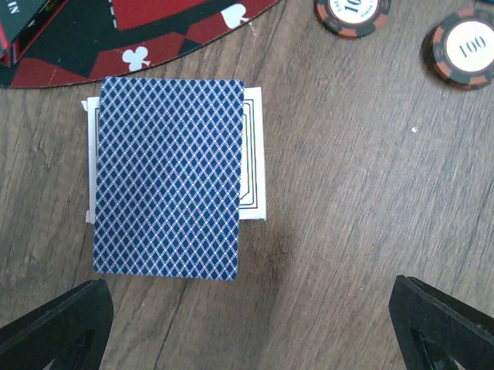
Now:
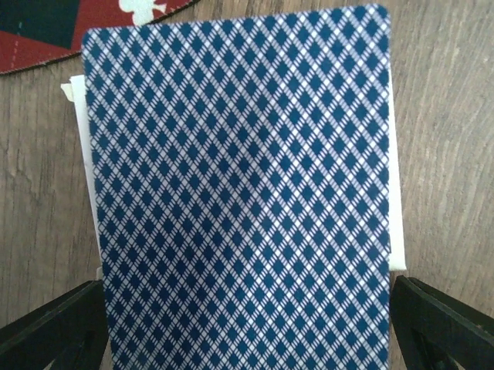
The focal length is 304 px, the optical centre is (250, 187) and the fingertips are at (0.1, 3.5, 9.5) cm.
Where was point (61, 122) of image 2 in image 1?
[74, 120]
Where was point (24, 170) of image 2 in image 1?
[43, 148]
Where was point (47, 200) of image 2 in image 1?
[55, 169]
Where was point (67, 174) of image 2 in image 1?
[72, 153]
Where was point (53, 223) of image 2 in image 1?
[56, 184]
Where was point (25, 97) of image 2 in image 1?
[53, 103]
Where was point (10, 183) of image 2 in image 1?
[32, 155]
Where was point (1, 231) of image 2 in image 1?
[18, 187]
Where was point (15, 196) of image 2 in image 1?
[34, 164]
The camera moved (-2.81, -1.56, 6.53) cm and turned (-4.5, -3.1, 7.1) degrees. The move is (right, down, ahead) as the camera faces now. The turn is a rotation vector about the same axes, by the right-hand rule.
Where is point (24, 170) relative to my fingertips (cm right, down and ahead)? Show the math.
Match in image 1: (43, 148)
Lens distortion: small
With the camera's turn undone = (43, 148) rotated by (4.5, 3.1, -7.1) degrees = (60, 150)
Shift in x = 60 - 24 = 36 px
Pixels from centre = 60 - 250 = -190 px
Depth = (focal length · move right - pixels from centre · move ahead) / shift = (304 · (-2.81) - (-190) · 6.53) / 36 = (-854.24 - (-1240.7)) / 36 = 386.46 / 36 = 10.7 cm
Right of the camera = (x - centre x) · depth / focal length = (24 - 250) · 10.7 / 304 = -8.0 cm
Down from the camera = (y - centre y) · depth / focal length = (170 - 187) · 10.7 / 304 = -0.6 cm
From the fingertips = (right, down, depth) - fingertips = (-8.0, -0.6, 10.7) - (0.1, 3.5, 9.5) = (-8.1, -4.1, 1.2) cm
Is that point where the fingertips would close? no
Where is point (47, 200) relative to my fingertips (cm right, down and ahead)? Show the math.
Match in image 1: (55, 169)
Lens distortion: small
With the camera's turn undone = (55, 169) rotated by (4.5, 3.1, -7.1) degrees = (74, 169)
Shift in y = 169 - 200 = -31 px
Pixels from centre = 169 - 187 = -18 px
Depth = (focal length · move down - pixels from centre · move ahead) / shift = (304 · (-1.56) - (-18) · 6.53) / (-31) = (-474.24 - (-117.54)) / (-31) = -356.7 / (-31) = 11.5 cm
Right of the camera = (x - centre x) · depth / focal length = (47 - 250) · 11.5 / 304 = -7.7 cm
Down from the camera = (y - centre y) · depth / focal length = (200 - 187) · 11.5 / 304 = 0.5 cm
From the fingertips = (right, down, depth) - fingertips = (-7.7, 0.5, 11.5) - (0.1, 3.5, 9.5) = (-7.8, -3.0, 2.0) cm
Is that point where the fingertips would close? no
